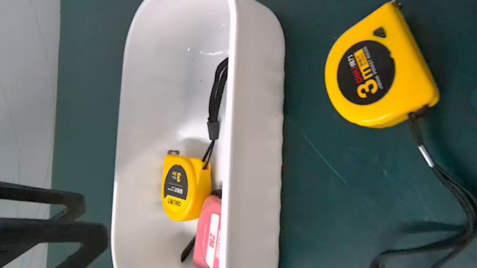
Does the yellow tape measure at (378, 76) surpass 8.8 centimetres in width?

no

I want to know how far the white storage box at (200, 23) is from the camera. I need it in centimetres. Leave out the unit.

35

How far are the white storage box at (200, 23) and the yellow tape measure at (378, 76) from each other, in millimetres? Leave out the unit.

208

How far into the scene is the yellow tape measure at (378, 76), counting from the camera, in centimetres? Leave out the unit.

19

